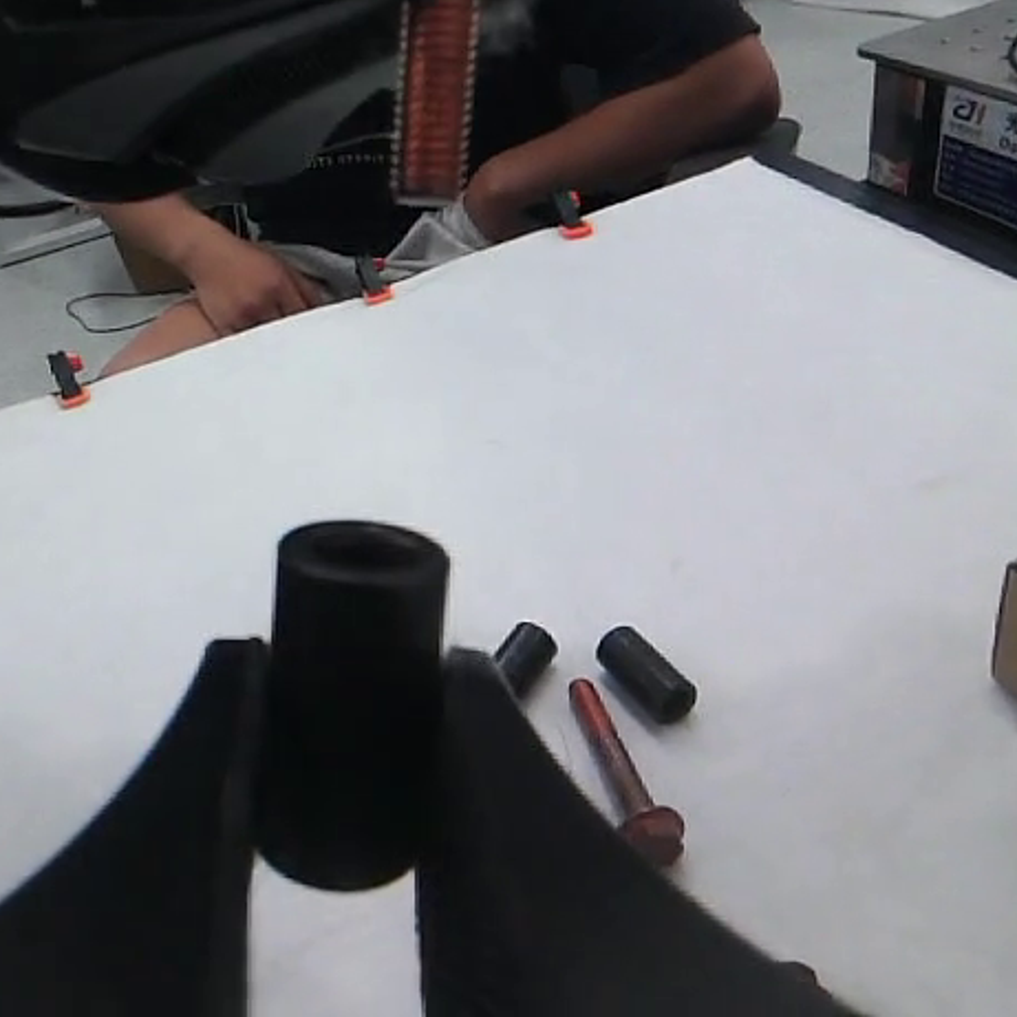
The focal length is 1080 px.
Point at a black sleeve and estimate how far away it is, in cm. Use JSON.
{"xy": [638, 18], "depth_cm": 88.3}
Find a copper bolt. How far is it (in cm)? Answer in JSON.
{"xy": [654, 828], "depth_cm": 31.5}
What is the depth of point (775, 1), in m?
2.938
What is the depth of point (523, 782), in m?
0.089
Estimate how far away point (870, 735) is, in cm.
34.7
